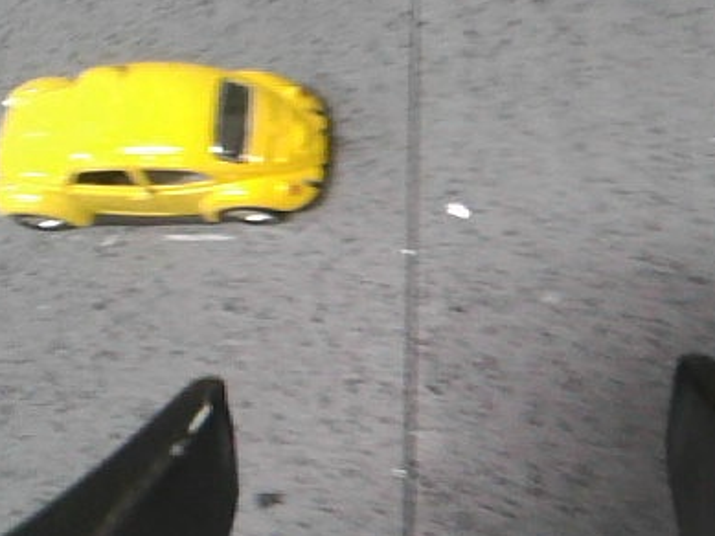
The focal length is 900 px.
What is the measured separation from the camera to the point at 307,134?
28.4 centimetres

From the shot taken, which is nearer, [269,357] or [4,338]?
[269,357]

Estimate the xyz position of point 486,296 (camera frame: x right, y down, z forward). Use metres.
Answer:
(0.039, 0.009, 0.272)

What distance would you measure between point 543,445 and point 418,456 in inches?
1.40

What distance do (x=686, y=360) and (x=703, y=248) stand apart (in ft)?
0.52

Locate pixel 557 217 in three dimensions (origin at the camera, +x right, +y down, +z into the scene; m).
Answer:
(0.061, -0.015, 0.273)

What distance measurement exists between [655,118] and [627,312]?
0.06m

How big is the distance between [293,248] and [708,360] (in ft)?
0.63

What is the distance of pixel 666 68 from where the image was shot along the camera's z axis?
27.9cm

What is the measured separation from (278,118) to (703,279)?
13.6 cm

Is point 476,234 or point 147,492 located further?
point 476,234

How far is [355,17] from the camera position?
31.1cm

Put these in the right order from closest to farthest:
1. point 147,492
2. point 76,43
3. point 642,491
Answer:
point 147,492
point 642,491
point 76,43

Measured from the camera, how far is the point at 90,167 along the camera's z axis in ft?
0.90

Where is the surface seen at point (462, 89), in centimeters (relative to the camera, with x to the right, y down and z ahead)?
(3.4, -5.9, 29.4)

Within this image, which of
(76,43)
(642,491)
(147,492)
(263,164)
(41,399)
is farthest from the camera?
(76,43)

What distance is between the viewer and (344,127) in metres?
0.30

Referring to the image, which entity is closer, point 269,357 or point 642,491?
point 642,491

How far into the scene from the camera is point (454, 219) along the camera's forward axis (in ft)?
0.92

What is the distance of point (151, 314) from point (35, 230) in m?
0.05

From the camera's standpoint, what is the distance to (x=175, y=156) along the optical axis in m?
0.27

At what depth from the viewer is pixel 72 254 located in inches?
12.12

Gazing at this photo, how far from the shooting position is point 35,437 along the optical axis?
29.0cm
